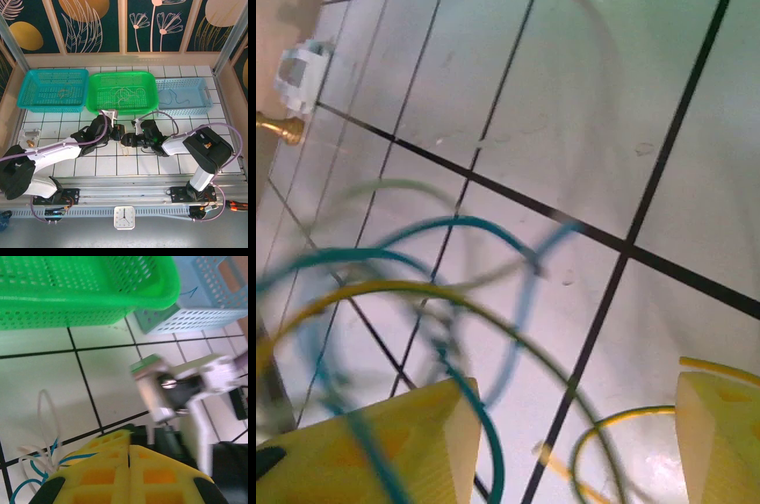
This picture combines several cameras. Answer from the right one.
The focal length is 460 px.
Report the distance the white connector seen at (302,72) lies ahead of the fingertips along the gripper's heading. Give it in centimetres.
35.9cm forward.
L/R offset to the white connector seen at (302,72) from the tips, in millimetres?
Should be 239mm left.
